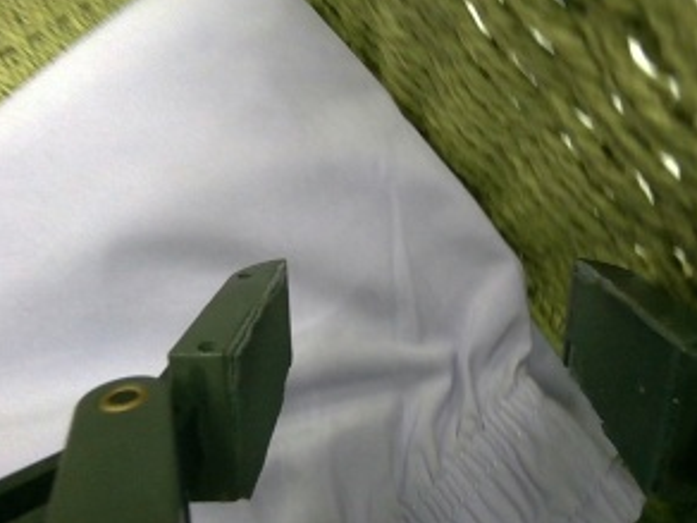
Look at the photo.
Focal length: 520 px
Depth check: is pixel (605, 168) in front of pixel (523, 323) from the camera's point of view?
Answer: yes
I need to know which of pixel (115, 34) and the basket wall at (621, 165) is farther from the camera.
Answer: pixel (115, 34)
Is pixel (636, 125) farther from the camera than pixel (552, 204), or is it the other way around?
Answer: pixel (552, 204)
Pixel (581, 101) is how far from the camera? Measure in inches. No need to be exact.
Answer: ~3 inches
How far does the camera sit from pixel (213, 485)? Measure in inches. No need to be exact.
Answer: ~3 inches
